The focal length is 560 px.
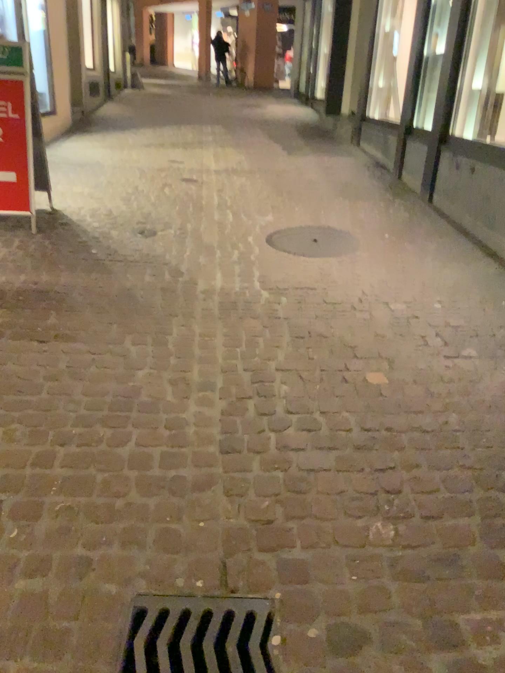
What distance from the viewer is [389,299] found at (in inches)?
124

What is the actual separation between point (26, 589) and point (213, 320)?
1.65 meters

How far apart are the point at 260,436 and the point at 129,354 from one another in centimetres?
79

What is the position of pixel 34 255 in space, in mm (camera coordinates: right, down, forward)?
(-1372, -468, 3521)

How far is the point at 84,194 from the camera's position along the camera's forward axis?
4.78 meters

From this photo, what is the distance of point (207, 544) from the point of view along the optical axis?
161 centimetres

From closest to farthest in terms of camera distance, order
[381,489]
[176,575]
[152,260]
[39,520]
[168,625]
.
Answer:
[168,625]
[176,575]
[39,520]
[381,489]
[152,260]

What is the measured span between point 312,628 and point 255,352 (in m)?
1.38

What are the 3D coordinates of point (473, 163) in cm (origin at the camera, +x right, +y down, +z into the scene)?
(174, -131, 438)

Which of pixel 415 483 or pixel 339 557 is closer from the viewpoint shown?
pixel 339 557

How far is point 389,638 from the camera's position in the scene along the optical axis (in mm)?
1347

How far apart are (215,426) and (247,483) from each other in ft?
1.06

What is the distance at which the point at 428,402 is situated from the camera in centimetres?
224

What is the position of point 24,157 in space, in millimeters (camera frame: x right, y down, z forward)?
(-1530, -1152, 3744)

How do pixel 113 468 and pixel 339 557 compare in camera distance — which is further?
pixel 113 468

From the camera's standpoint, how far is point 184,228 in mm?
4230

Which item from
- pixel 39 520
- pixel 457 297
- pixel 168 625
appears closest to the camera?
pixel 168 625

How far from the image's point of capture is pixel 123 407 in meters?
2.15

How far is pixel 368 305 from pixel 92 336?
148 centimetres

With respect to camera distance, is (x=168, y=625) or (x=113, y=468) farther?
(x=113, y=468)

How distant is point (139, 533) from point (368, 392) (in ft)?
3.64

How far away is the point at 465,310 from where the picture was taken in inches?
121

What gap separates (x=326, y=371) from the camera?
245 cm
